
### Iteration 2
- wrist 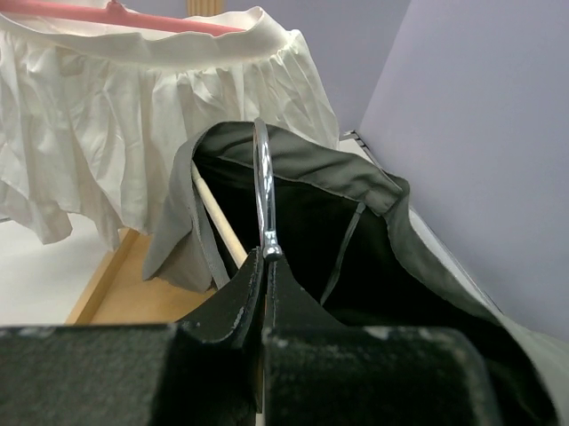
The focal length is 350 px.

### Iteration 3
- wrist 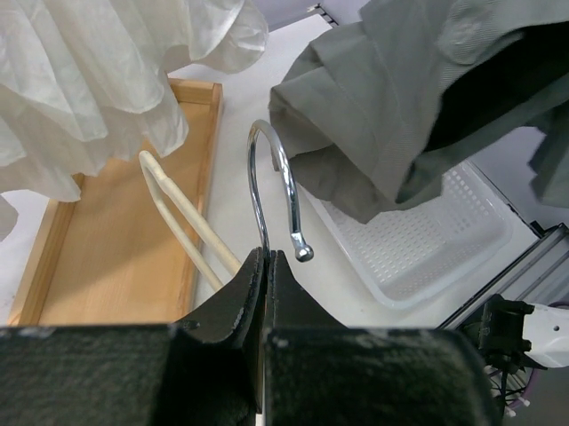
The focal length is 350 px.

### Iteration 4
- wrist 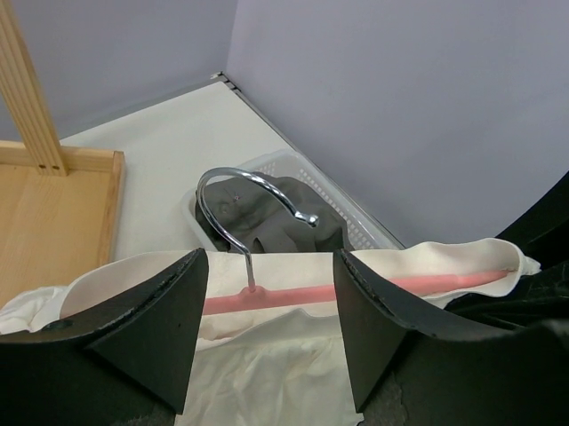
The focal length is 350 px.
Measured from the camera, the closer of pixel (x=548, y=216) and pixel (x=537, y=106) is pixel (x=548, y=216).
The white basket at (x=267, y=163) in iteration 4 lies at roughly 0.665 m from the camera.
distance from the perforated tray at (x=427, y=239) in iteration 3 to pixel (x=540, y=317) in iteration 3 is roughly 0.234 m
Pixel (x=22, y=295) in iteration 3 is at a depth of 0.484 m.
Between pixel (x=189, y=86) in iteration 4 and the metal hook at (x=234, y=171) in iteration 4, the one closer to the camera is the metal hook at (x=234, y=171) in iteration 4.
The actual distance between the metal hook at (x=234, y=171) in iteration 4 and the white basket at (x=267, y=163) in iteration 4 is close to 0.089 m.
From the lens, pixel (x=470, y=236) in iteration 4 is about 0.691 m away.
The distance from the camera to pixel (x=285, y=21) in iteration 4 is 0.731 m.
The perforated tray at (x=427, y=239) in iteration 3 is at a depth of 0.633 m.
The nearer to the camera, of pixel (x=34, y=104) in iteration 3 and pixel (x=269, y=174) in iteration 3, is pixel (x=34, y=104) in iteration 3.
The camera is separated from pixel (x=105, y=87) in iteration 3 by 0.330 m.
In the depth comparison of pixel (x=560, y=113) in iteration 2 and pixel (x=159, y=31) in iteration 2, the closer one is pixel (x=159, y=31) in iteration 2.
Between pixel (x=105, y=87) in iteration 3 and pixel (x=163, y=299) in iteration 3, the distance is 0.331 m.
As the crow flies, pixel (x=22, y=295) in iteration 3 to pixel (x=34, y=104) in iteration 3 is 0.330 m.
